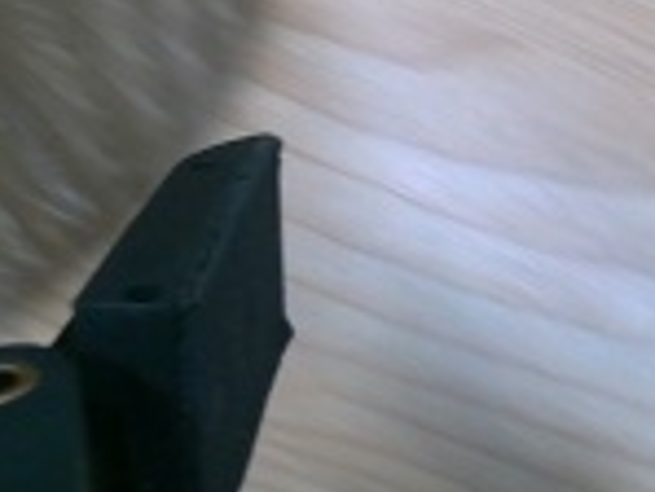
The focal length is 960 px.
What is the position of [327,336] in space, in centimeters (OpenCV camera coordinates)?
(0.0, 1.3, 14.8)

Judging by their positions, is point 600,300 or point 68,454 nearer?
point 68,454

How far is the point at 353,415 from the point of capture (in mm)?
143

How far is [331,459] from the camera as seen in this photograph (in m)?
0.141

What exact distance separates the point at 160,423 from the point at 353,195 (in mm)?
85

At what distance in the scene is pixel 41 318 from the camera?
15.3 centimetres

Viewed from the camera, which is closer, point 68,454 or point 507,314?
point 68,454

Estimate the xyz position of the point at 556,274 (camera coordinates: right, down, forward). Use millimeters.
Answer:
(36, 4, 148)

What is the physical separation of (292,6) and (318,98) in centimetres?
2.0

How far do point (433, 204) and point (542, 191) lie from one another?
0.059ft

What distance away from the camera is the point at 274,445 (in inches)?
5.61

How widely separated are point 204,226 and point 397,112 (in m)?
0.083

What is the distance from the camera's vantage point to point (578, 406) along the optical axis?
0.459 feet

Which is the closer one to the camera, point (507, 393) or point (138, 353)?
point (138, 353)

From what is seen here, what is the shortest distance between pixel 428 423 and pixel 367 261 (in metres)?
0.027

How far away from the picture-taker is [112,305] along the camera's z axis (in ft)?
0.240

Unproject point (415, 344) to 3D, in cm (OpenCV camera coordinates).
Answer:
(1.4, 1.5, 14.6)

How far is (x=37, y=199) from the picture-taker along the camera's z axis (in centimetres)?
14.0

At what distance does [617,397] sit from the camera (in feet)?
0.459

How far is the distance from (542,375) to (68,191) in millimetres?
74

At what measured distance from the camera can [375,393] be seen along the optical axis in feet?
0.472
